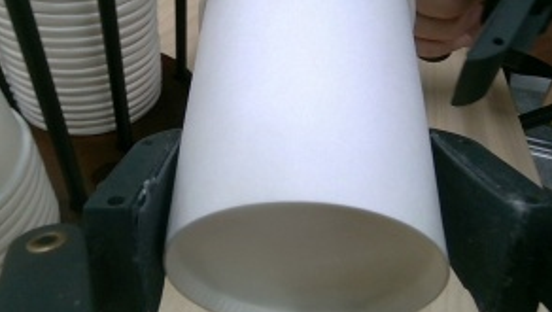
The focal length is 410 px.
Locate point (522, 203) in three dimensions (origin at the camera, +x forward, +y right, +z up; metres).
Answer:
(0.064, 0.038, -0.007)

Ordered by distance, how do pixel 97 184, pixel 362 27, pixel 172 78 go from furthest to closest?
pixel 172 78 → pixel 97 184 → pixel 362 27

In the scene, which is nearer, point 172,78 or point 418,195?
point 418,195

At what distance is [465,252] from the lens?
78mm

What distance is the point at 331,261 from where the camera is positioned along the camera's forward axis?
0.074 meters

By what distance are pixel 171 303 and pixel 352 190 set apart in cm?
12.4

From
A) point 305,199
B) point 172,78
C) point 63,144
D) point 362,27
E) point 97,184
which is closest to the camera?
point 305,199

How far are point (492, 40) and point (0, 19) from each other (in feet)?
0.595

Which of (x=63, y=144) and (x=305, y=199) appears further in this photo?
(x=63, y=144)

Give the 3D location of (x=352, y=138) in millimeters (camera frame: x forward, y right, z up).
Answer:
(67, 12, 3)

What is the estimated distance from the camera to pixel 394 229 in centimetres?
6.6

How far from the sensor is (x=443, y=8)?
19.8cm

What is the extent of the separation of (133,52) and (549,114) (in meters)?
1.156

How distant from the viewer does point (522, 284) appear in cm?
6.9

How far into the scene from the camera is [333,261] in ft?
0.244

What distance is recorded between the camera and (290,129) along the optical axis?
67 millimetres

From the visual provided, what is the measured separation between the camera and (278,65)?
0.243 ft

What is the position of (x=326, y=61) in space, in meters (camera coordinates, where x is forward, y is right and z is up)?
(0.074, 0.009, 0.017)

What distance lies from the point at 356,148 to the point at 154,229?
38 mm

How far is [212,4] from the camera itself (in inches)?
3.84

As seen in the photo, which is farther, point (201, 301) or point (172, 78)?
point (172, 78)

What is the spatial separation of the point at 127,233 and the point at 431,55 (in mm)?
218

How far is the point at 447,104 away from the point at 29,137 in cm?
24.5
